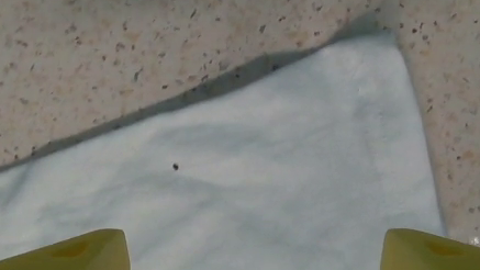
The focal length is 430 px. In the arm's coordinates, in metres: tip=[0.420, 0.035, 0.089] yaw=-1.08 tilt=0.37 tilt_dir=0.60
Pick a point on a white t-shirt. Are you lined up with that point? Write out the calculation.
White t-shirt: pixel (257, 206)
Spot straight below the gripper: (260, 163)
Gap right in the picture ≈ -0.001 m
Gap up in the picture ≈ -0.017 m
Picture right, in the arm's axes = (cos(yaw), sin(yaw)) = (cos(-1.08), sin(-1.08)) = (0.471, -0.882)
Picture up, in the arm's axes = (-sin(yaw), cos(yaw)) = (0.882, 0.471)
Move = gap right * picture right + gap up * picture up = -0.001 * (0.471, -0.882) + (-0.017) * (0.882, 0.471) = (-0.015, -0.007) m
Target = tip + move = (0.420, 0.035) + (-0.015, -0.007) = (0.405, 0.028) m
Distance to move = sqrt((-0.015)^2 + (-0.007)^2) = 0.017 m
Lined up (within 0.02 m)? 0.017 < 0.02, so yes
